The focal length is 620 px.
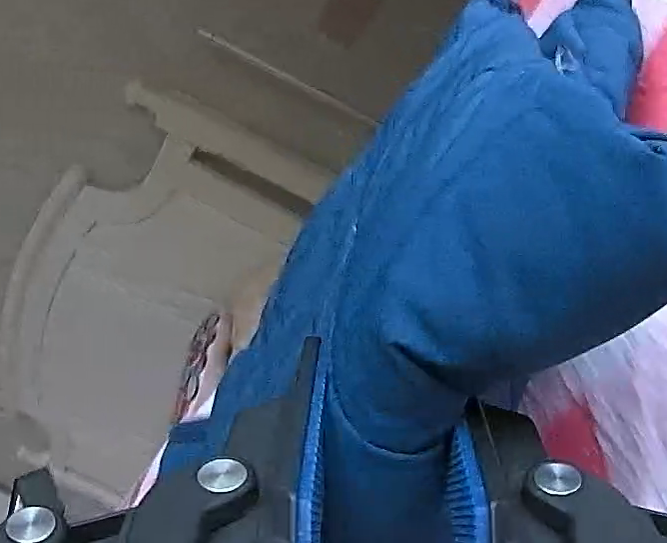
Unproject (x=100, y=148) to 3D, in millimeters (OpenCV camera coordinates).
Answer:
(-557, -281, 1373)

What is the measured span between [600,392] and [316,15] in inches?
46.26

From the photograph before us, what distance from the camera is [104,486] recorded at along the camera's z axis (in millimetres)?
2065

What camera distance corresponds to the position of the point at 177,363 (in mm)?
1685

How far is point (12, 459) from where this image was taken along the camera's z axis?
6.761 ft

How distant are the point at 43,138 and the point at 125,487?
50.85 inches

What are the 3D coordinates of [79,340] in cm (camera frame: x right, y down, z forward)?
(-73.4, 21.1, 167.8)

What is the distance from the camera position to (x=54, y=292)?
1586 millimetres

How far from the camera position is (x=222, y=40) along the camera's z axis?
48.15 inches

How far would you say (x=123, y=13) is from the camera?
1.200m

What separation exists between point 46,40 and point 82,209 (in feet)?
1.391

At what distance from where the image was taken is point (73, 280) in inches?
61.55

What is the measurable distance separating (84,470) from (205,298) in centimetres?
98.9

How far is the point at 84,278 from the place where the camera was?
155.8cm

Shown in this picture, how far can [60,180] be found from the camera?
4.659 ft

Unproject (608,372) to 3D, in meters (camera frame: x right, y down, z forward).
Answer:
(0.079, 0.031, 0.164)

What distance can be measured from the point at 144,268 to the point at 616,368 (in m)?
1.475
